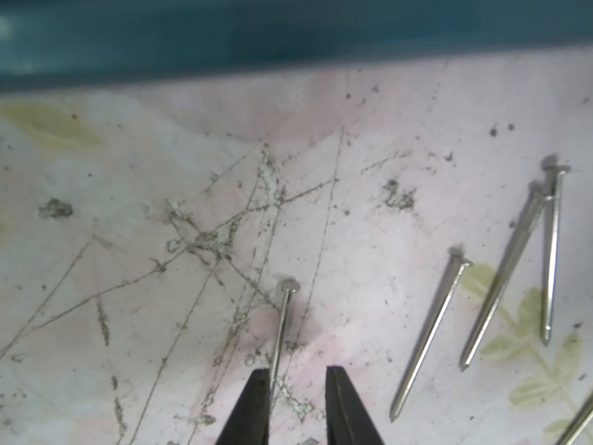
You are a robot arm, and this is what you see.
Operator: Tell me the distance from the viewpoint to the spot at pixel column 189, row 164.
Robot: 9.1cm
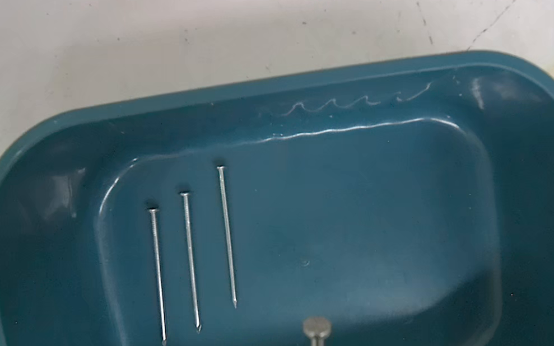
Operator: Tell me the distance from the viewpoint to the spot at pixel column 468, row 3.
Robot: 20.0cm
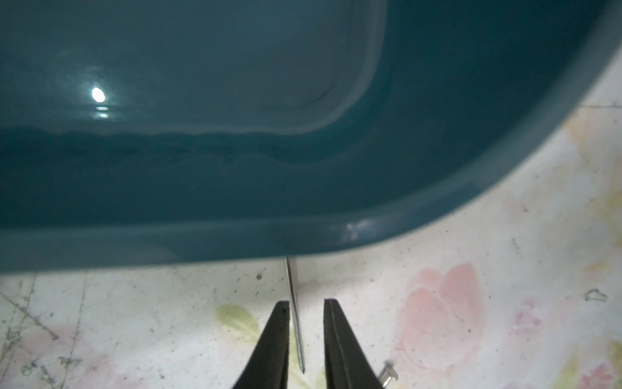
Operator: Tell me the distance from the viewpoint to the spot at pixel column 504, row 207.
Robot: 11.1cm
